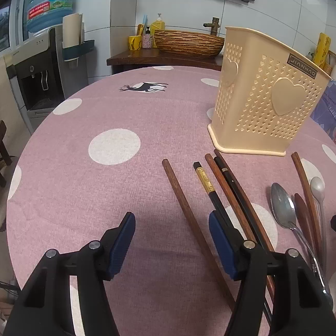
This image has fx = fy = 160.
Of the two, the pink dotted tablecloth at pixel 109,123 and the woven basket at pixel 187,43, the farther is the woven basket.
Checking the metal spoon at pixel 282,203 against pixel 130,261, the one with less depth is pixel 130,261.
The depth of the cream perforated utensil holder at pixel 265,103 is 14.0 cm.
